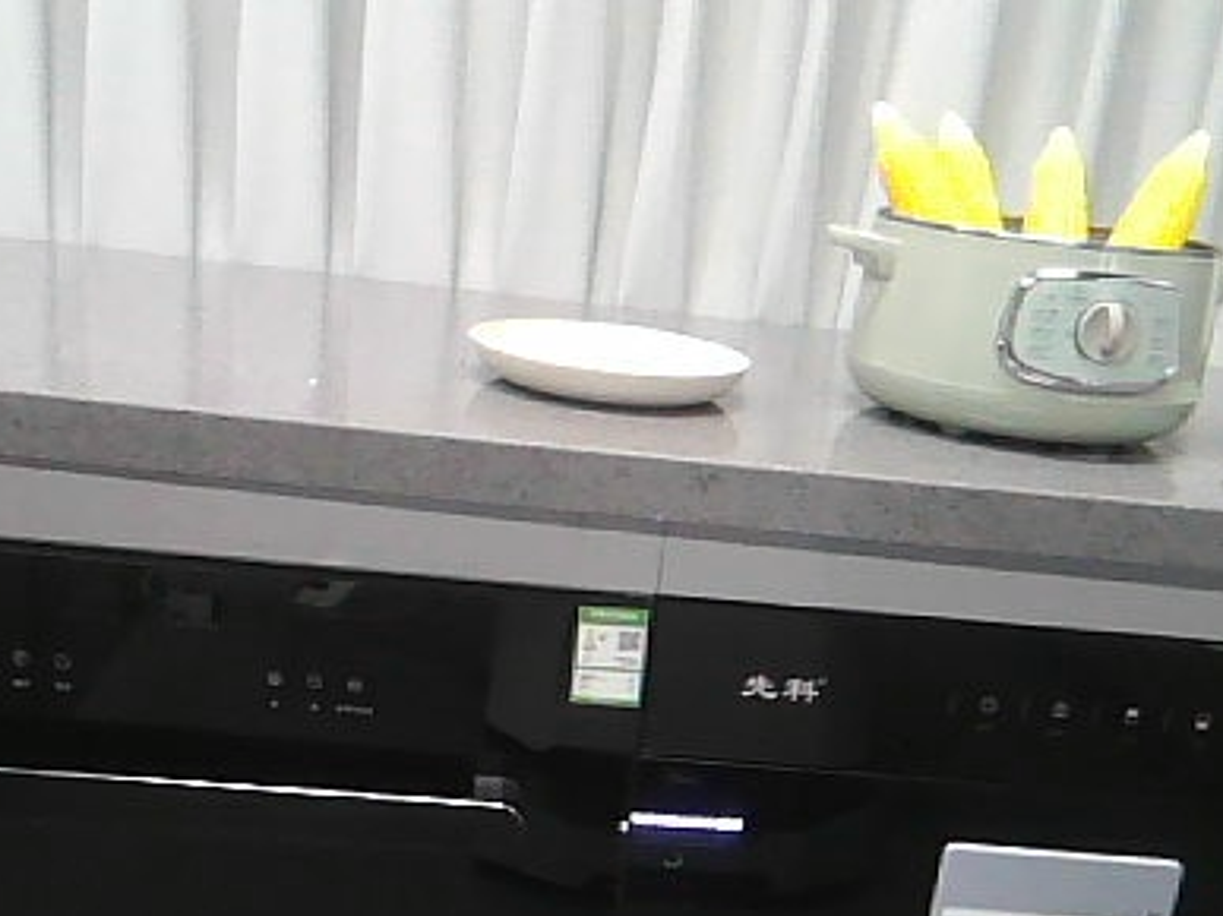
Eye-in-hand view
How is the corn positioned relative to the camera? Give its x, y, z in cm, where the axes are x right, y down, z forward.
(37.1, -33.3, 110.8)
